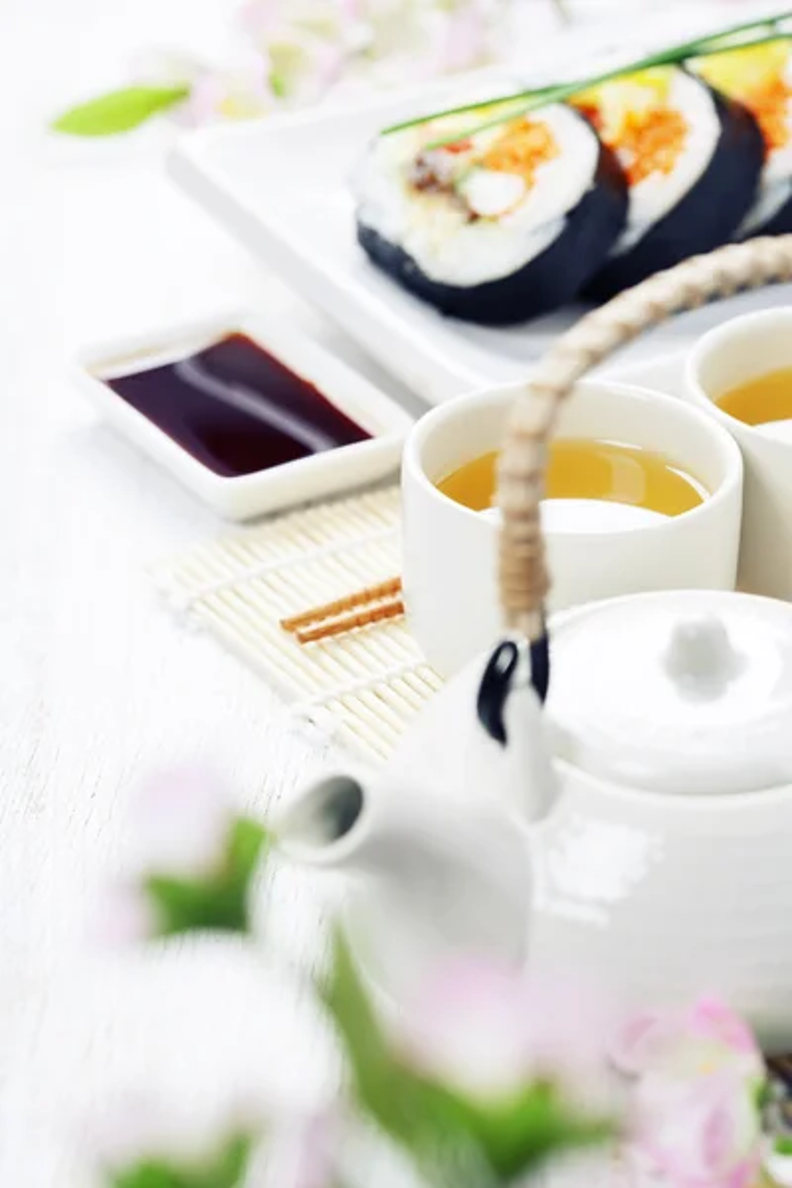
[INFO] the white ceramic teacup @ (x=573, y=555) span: 3 inches
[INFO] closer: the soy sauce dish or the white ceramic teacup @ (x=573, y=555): The white ceramic teacup
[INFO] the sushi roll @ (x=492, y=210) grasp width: 2 inches
